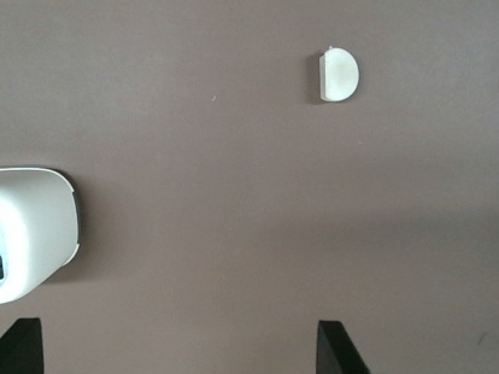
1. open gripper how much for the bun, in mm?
Probably around 48 millimetres.
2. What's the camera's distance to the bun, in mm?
The bun sits about 564 millimetres away.
